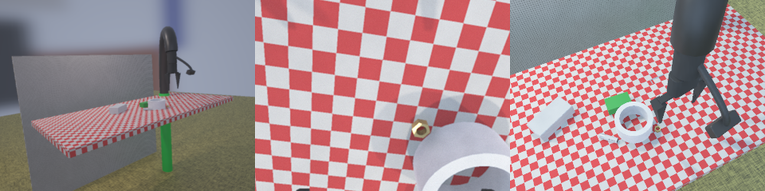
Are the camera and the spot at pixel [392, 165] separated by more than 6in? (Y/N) Y
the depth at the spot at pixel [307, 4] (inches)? It's roughly 6.8in from the lens.
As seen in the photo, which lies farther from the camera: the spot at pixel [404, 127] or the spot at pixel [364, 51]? That would be the spot at pixel [404, 127].
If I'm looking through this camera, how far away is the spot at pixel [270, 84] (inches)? Looks like 7.9in.
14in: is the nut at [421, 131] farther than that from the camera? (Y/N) N
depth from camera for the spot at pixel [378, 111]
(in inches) 8.5in, roughly.
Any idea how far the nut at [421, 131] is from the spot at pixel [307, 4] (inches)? Roughly 6.2in.
